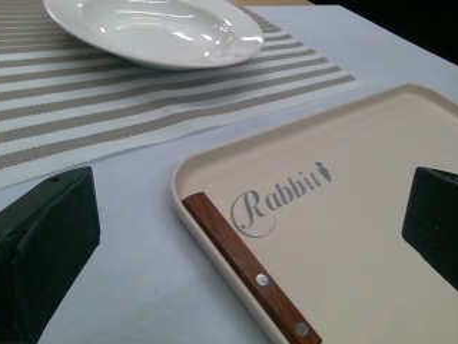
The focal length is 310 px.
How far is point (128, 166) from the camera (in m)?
0.203
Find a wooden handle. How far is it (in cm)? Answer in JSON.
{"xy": [251, 273], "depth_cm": 15.2}
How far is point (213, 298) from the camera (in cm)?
15.4
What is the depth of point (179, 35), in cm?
34.8
